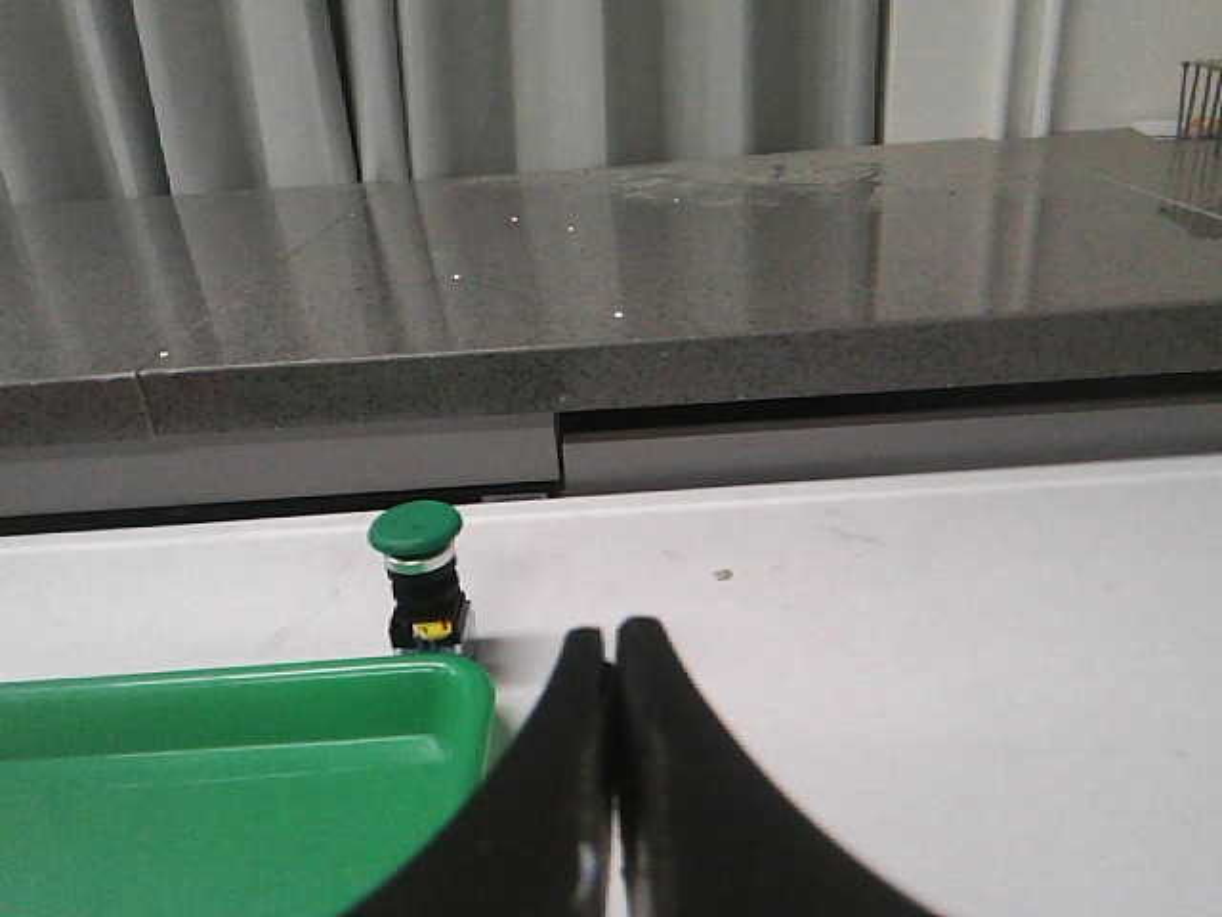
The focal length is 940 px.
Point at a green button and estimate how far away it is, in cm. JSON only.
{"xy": [413, 530], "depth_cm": 38.8}
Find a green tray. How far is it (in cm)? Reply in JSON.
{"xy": [270, 788], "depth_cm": 36.9}
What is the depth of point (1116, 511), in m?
0.512
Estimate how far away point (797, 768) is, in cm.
35.9
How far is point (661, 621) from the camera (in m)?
0.449
